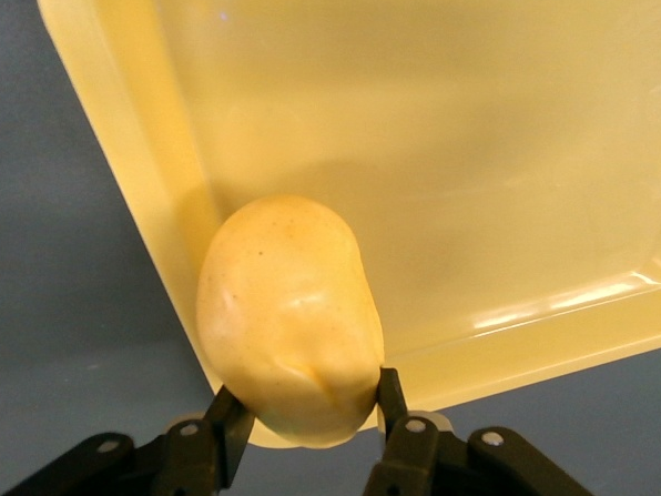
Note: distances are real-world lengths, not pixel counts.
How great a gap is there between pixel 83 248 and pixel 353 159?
12.4 centimetres

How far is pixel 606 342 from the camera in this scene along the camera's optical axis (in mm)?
262

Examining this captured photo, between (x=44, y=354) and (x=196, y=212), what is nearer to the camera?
(x=196, y=212)

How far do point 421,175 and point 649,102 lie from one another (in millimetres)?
119

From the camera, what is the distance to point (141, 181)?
5.93 inches

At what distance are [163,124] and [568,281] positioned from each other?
0.244 meters

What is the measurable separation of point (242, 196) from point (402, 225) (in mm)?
79

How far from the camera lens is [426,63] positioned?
0.170 metres

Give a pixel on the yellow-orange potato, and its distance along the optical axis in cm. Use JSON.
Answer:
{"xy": [290, 314], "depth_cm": 12.4}

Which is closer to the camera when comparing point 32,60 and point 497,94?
point 32,60

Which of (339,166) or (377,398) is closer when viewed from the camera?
(377,398)

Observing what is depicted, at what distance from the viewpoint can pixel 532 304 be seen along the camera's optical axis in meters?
0.267

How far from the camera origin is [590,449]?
415 millimetres

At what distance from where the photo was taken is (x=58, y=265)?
19.2cm

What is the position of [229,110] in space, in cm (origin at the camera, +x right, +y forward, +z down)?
(-3.8, 16.4, -5.2)

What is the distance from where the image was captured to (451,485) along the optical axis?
104 millimetres

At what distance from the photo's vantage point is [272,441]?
0.778 feet

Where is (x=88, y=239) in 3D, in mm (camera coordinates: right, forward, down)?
(-105, 187, -4)
